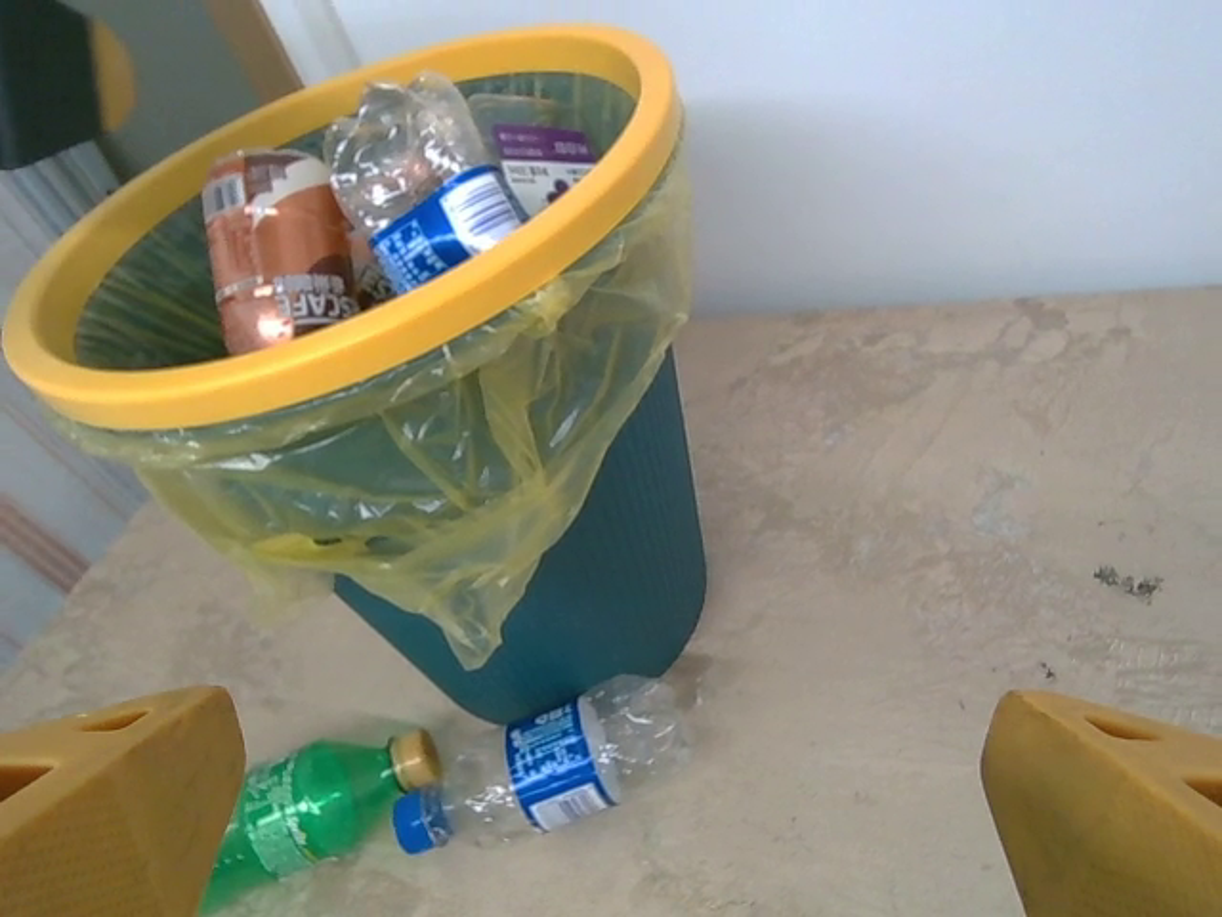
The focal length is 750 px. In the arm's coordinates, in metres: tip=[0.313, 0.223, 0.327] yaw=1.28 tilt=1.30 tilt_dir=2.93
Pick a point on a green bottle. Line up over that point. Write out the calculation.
Green bottle: at (306, 818)
Where the gripper would land: below the image
Offset right in the image ~ -0.235 m
Offset up in the image ~ 0.105 m
Image right, in the arm's axes = (cos(yaw), sin(yaw)) = (cos(1.28), sin(1.28)) = (0.287, 0.958)
Image up, in the arm's axes = (-sin(yaw), cos(yaw)) = (-0.958, 0.287)
Move = offset right * image right + offset up * image up = -0.235 * (0.287, 0.958) + 0.105 * (-0.958, 0.287) = (-0.168, -0.195) m
New position = tip + move = (0.313, 0.223) + (-0.168, -0.195) = (0.145, 0.028) m
Length of the move = sqrt((-0.168)**2 + (-0.195)**2) = 0.257 m
Lined up already (within 0.02 m)? 0.257 >= 0.02, so no
